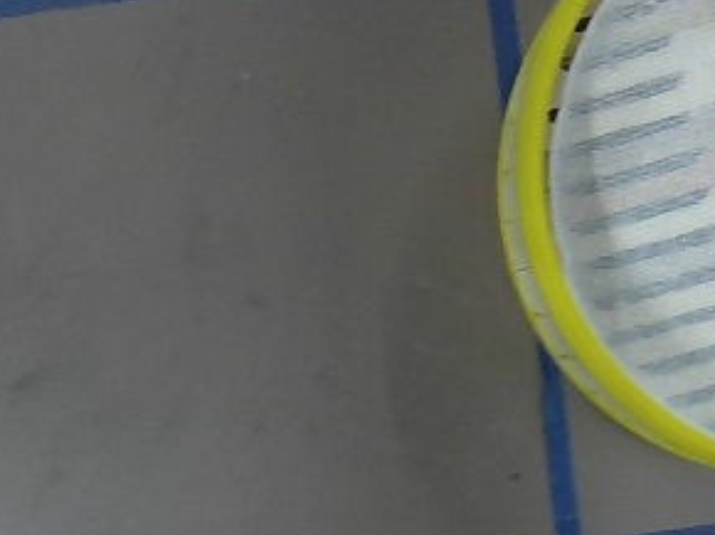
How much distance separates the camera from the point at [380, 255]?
44 cm
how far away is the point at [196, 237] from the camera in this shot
44 cm
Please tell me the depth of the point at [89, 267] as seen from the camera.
44 cm
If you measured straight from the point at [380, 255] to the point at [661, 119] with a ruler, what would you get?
11 cm
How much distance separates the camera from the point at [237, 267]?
44 cm
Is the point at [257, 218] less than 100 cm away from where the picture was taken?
Yep
